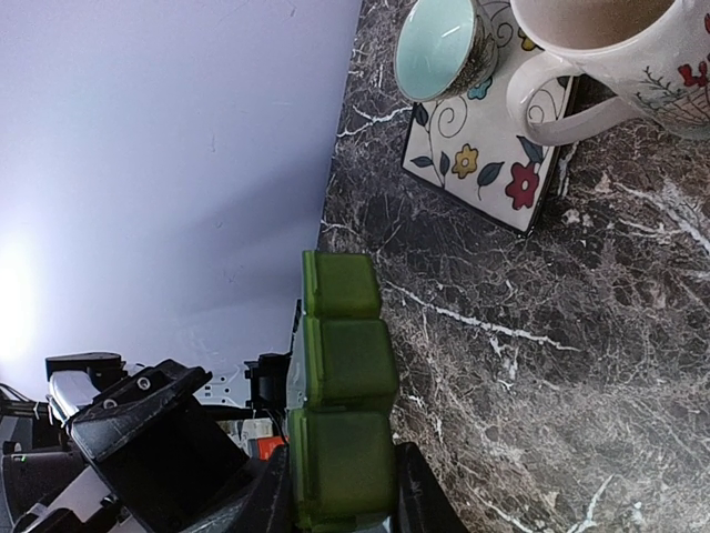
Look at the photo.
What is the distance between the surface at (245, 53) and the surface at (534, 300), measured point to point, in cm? It comes to 60.6 cm.
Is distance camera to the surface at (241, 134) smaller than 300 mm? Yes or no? no
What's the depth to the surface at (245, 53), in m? Close to 0.588 m.
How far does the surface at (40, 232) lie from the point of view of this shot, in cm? 55.6 cm, roughly.
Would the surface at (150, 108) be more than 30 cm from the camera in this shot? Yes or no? yes
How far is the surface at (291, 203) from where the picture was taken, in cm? Depth: 72.5 cm.
